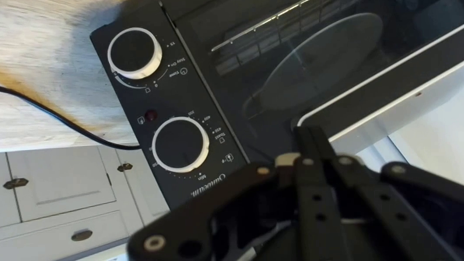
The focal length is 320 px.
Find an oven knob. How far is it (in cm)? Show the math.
Position in the image: (181, 141)
Endpoints: (151, 144), (208, 144)
Apparent size = 208 − 151 = 57 px
True size ≈ 4.5 cm
Depth = focal length × true size ÷ apparent size = 320 × 4.5 ÷ 57 = 25.3 cm
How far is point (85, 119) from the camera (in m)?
0.431
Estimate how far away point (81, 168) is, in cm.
133.2
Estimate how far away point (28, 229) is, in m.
1.081
